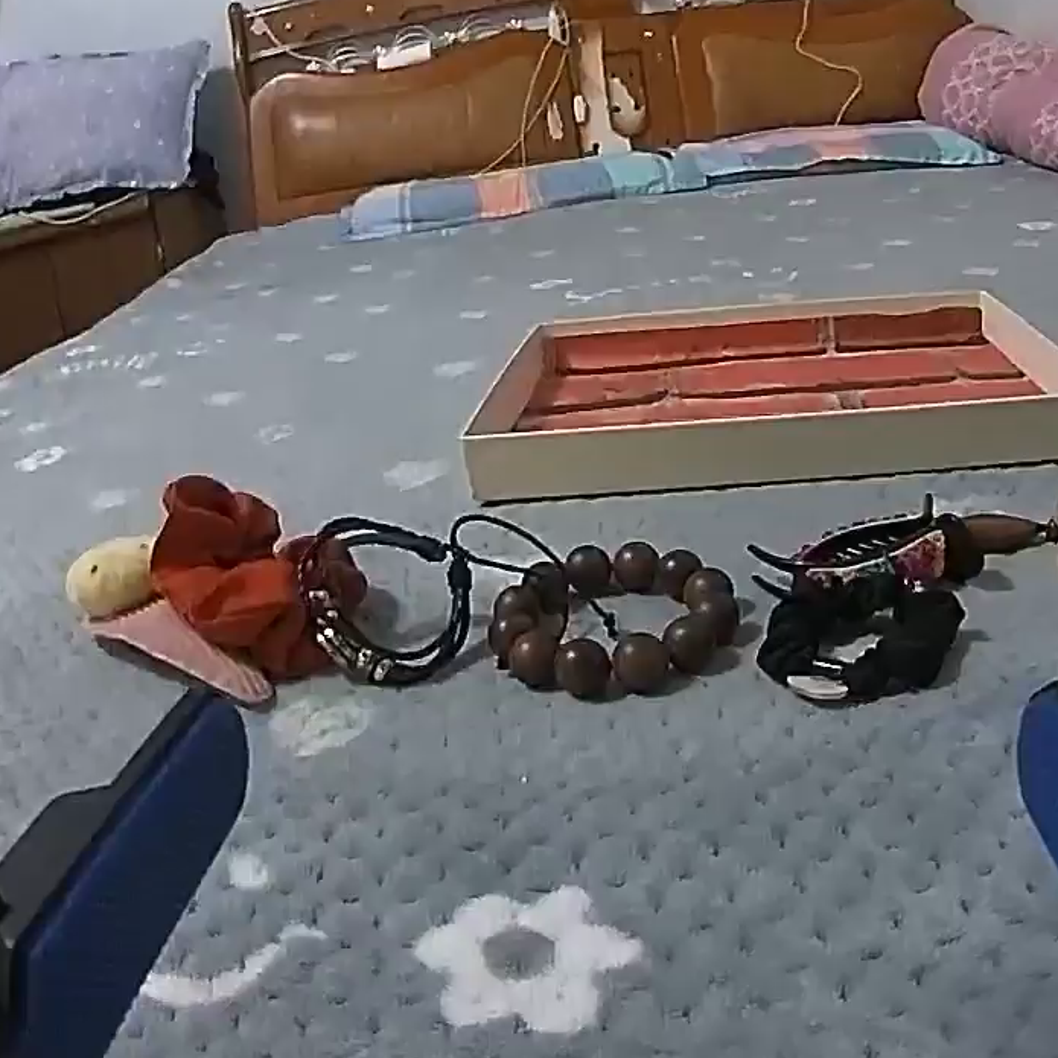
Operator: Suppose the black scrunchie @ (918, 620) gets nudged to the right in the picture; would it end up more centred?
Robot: no
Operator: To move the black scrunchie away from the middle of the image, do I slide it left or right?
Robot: right
